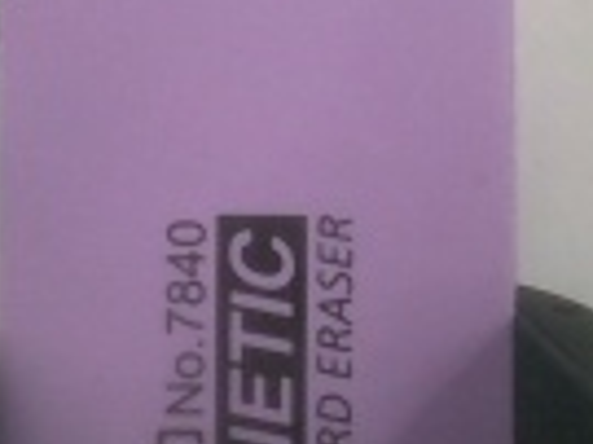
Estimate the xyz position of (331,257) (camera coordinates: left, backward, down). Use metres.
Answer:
(-0.003, -0.084, 0.003)

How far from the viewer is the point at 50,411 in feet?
0.257

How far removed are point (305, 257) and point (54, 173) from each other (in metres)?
0.023

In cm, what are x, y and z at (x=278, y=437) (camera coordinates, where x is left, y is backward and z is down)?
(0.2, -8.0, 1.8)

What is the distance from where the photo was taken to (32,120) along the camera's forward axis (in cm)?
8.1

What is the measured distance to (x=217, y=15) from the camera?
0.279 feet

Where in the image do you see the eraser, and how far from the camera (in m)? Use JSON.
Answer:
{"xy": [252, 362], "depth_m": 0.081}

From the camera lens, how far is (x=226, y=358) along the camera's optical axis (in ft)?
0.265

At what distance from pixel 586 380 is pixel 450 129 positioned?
24mm

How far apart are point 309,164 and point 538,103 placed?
0.127 metres

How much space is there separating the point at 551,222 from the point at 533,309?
107mm

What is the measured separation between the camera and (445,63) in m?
0.088

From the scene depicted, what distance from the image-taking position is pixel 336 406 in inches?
3.22

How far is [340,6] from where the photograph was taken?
0.087m

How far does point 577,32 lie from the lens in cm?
21.0
